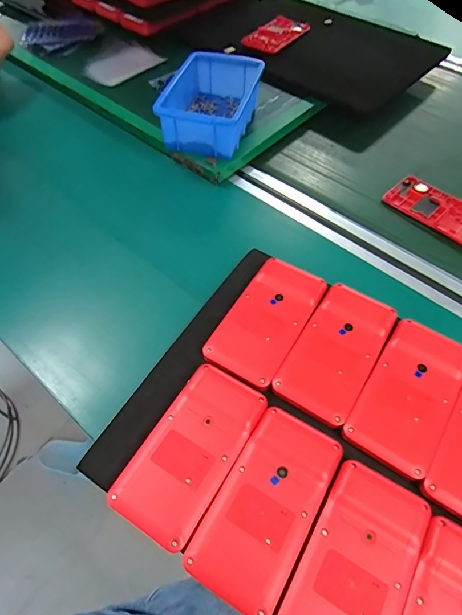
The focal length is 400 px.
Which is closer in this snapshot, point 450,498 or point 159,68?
point 450,498

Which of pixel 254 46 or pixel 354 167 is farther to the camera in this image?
pixel 254 46

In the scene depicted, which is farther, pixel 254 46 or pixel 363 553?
pixel 254 46

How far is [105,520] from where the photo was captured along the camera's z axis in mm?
923

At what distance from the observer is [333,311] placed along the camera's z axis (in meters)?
0.35

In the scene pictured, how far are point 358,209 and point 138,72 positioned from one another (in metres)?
0.37

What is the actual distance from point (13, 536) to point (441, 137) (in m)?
1.16

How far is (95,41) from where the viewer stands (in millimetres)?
627

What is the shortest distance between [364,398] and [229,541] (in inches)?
5.55

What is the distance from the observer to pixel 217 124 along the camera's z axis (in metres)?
0.45

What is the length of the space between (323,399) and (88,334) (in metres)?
0.43

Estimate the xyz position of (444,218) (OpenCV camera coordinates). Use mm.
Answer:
(238, -100, 451)

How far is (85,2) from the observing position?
0.69 meters

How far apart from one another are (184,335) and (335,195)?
0.879 ft

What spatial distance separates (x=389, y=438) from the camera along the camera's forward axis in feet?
0.96

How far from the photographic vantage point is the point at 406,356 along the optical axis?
0.33m

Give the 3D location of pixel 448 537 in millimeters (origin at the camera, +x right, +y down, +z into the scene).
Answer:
(138, 146, 256)

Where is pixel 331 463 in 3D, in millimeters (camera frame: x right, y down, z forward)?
(70, 109, 281)

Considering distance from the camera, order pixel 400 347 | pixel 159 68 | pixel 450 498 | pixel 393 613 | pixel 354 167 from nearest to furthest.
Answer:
pixel 393 613 → pixel 450 498 → pixel 400 347 → pixel 354 167 → pixel 159 68

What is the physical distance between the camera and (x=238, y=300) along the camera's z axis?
357mm

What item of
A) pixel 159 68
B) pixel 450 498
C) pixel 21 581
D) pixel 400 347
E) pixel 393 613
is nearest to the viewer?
pixel 393 613

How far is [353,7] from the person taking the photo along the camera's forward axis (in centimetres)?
84.5
